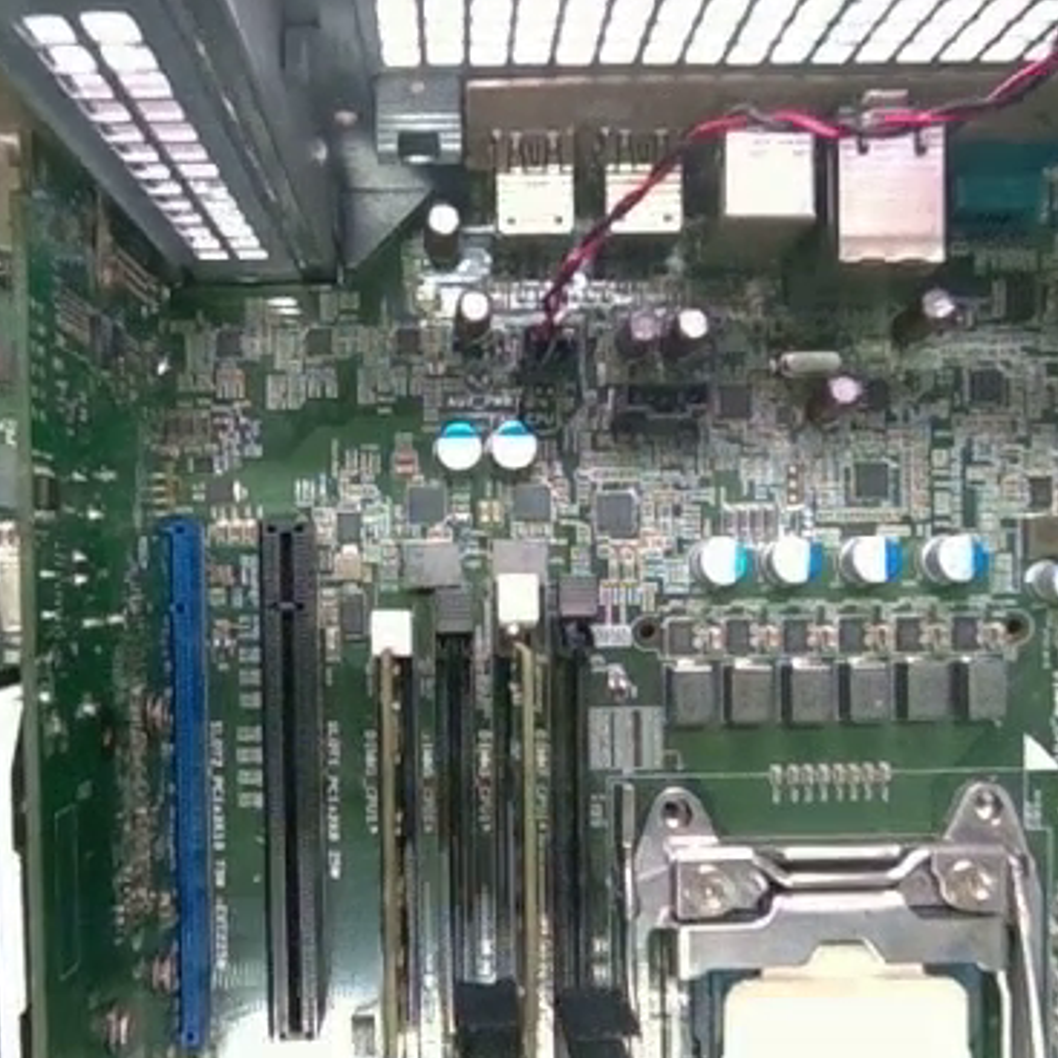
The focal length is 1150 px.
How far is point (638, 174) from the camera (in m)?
0.188
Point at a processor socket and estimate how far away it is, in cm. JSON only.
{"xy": [846, 1030], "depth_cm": 19.8}
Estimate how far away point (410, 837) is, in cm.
20.2
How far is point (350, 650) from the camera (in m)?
0.203
